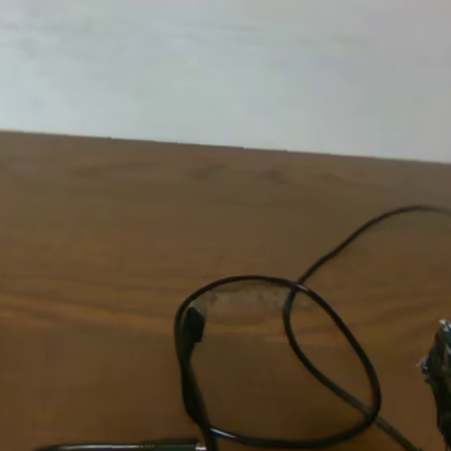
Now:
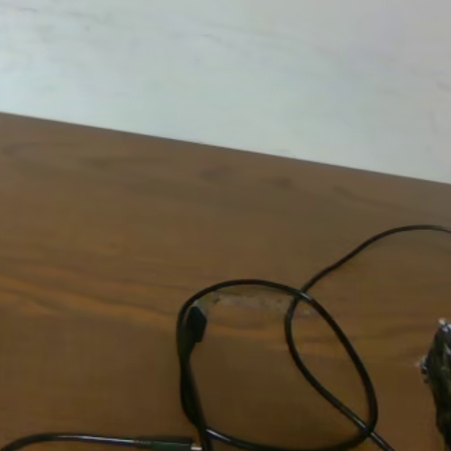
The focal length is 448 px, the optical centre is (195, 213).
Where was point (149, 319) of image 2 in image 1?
[147, 323]
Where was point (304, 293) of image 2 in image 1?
[301, 285]
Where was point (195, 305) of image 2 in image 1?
[192, 306]
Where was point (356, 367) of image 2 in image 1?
[357, 354]
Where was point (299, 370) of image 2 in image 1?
[300, 361]
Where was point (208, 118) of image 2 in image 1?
[195, 119]
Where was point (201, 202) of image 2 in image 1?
[193, 203]
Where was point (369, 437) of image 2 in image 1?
[374, 423]
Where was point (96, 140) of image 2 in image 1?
[86, 150]
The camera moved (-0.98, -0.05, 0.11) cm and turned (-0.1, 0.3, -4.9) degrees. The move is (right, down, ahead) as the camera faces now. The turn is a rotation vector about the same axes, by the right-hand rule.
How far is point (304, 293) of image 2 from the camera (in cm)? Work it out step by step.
Match in image 1: (301, 285)
Lens distortion: small
Corrected for the turn = (301, 285) rotated by (0.1, -0.3, 4.9) degrees = (292, 293)
Disparity in x = 292 - 304 = -12 px
Pixels from centre = 292 - 195 = 97 px
Depth = (focal length · move right - pixels from centre · move ahead) / disparity = (448 · (-0.98) - 97 · 0.11) / (-12) = (-439.04 - 10.67) / (-12) = -449.71 / (-12) = 37.5 cm
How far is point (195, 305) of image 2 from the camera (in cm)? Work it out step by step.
Match in image 1: (192, 306)
Lens distortion: small
Corrected for the turn = (192, 306) rotated by (0.1, -0.3, 4.9) degrees = (182, 304)
Disparity in x = 182 - 195 = -13 px
Pixels from centre = 182 - 195 = -13 px
Depth = (focal length · move right - pixels from centre · move ahead) / disparity = (448 · (-0.98) - (-13) · 0.11) / (-13) = (-439.04 - (-1.43)) / (-13) = -437.61 / (-13) = 33.7 cm
